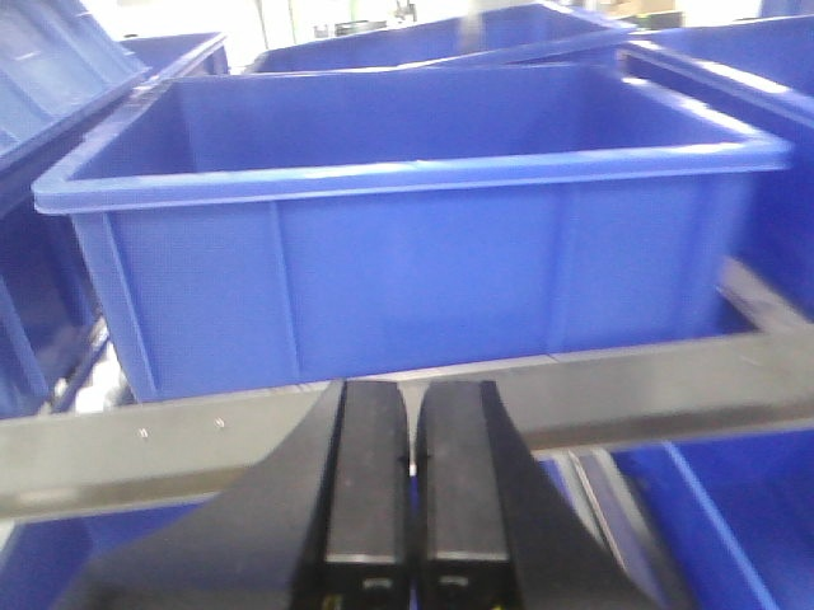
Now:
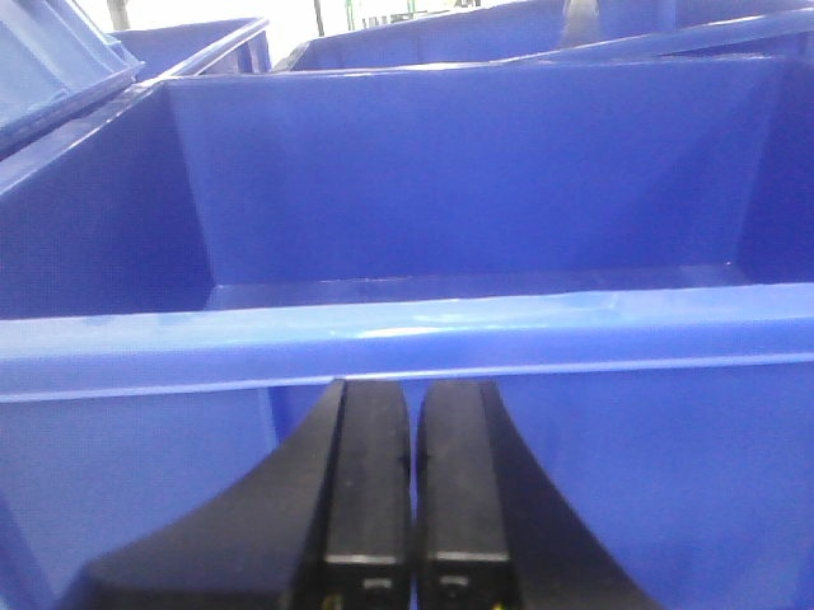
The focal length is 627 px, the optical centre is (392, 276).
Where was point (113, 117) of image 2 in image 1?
[147, 102]
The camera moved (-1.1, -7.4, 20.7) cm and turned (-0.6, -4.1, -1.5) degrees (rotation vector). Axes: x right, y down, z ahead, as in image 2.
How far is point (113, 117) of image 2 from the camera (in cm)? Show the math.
In image 1: (147, 102)
Lens distortion: small
Corrected for the turn = (147, 102) rotated by (0.6, 4.1, 1.5) degrees = (201, 94)
Parallax in x = 201 - 113 = 88 px
Pixels from centre = 201 - 392 = -191 px
Depth = (focal length × move right - pixels from centre × move ahead) / parallax = (627 × (-1.1) - (-191) × 20.7) / 88 = (-689.7 - (-3953.7)) / 88 = 3264 / 88 = 37.1 cm
